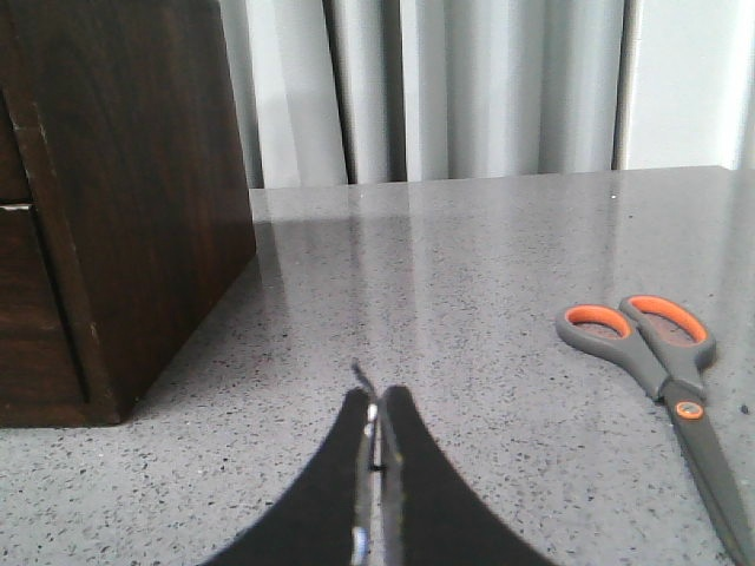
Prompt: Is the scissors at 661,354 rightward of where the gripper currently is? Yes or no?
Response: yes

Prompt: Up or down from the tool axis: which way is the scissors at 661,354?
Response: down

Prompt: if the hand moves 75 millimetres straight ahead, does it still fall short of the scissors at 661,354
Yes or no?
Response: yes

